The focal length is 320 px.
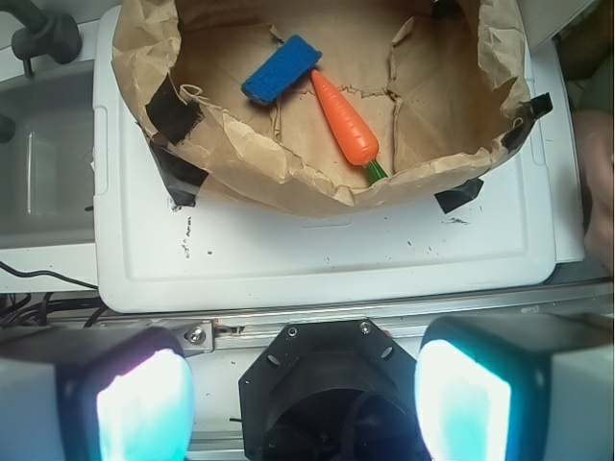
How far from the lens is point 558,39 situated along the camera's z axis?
279mm

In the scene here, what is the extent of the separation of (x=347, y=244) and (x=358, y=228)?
1.8 centimetres

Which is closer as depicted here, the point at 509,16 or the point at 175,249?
the point at 509,16

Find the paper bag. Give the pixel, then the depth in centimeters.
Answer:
(288, 172), 16.8 centimeters

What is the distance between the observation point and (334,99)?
264 mm

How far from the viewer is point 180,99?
178 mm

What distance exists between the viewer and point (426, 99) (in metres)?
0.276

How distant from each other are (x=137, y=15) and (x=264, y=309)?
0.231 metres

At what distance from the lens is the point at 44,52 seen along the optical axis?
0.898 ft

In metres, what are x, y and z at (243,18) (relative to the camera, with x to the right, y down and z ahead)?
(-0.044, -0.196, 0.276)

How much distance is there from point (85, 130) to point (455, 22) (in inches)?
13.91

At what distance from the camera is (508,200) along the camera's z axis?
279 mm

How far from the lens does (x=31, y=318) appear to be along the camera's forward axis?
0.926 feet

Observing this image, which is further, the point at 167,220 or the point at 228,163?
the point at 167,220

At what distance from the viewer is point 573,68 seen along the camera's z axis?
0.924ft

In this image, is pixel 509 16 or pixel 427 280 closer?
pixel 509 16

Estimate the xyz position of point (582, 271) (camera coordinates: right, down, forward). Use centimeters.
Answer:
(27.7, 3.4, 27.7)

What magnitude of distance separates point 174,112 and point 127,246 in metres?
0.151
